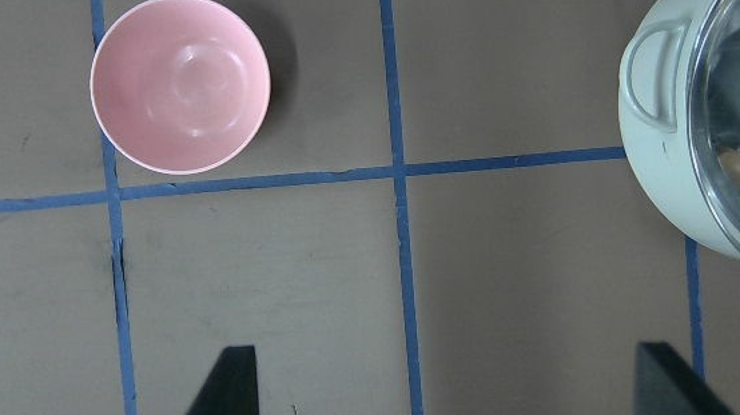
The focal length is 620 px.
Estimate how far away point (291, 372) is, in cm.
52.0
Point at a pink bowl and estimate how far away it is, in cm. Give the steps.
Position in the image: (180, 80)
Endpoints: (116, 21), (243, 147)
Apparent size = √((243 - 116)² + (147 - 21)²) = 179 px
Real size ≈ 13.3 cm
Distance = focal length × real size / apparent size = 620 × 13.3 / 179 = 46.1 cm
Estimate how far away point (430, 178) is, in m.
0.519
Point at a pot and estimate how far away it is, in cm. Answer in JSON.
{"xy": [739, 148], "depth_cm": 48.6}
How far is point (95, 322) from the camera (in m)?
0.520
